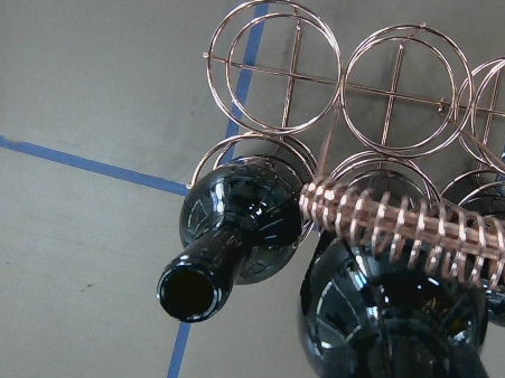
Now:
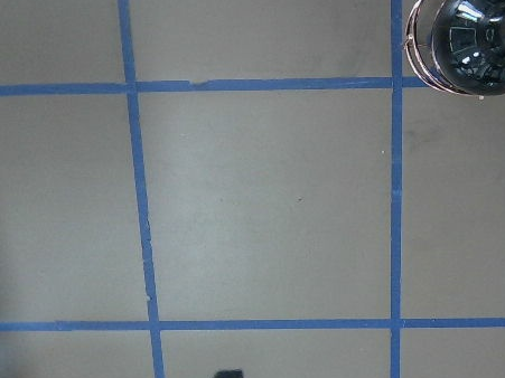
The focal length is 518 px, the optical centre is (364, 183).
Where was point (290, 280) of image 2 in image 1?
[59, 362]
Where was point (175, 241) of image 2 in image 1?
out of view
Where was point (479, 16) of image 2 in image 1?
[217, 208]
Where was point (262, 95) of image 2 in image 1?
[76, 172]
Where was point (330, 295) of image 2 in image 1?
out of view
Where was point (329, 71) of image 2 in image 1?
[151, 168]
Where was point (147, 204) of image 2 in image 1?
out of view
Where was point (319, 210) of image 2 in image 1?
[107, 301]
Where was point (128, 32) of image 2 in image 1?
out of view
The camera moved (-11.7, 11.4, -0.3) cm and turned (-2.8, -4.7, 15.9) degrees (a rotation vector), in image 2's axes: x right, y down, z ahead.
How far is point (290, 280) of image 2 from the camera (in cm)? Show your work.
In image 1: (59, 362)
Lens distortion: small
Corrected for the turn = (59, 362) rotated by (2.8, 4.7, -15.9) degrees = (171, 394)
Disparity in x = 171 − 290 = -119 px
Pixels from centre = 171 − 364 = -193 px
Depth = (focal length × move right − pixels from centre × move ahead) ÷ disparity = (518 × (-11.7) − (-193) × (-0.3)) ÷ (-119) = (-6060.6 − 57.9) ÷ (-119) = -6118.5 ÷ (-119) = 51.4 cm
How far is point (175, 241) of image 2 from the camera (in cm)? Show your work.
In image 1: out of view, so can't triangulate
Estimated depth ≈ 50.6 cm
